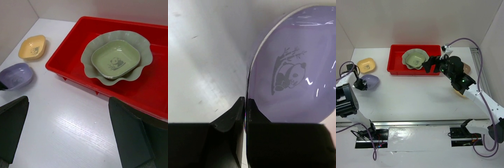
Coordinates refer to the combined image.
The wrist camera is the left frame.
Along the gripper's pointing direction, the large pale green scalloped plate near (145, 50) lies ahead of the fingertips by 27.7 cm.
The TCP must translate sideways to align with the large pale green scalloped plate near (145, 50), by 23.1 cm to the right.
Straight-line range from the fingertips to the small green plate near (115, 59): 41.0 cm.
